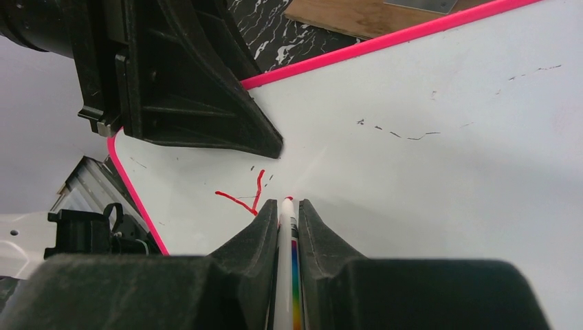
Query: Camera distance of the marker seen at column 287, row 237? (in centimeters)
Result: It's about 12.3cm away.
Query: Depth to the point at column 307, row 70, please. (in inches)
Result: Roughly 6.6in.
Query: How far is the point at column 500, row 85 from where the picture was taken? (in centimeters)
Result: 15.0cm, roughly.
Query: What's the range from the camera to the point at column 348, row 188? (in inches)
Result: That's 7.5in.
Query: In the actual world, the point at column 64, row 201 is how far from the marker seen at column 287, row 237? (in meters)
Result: 0.700m
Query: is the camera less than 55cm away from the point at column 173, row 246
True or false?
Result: true
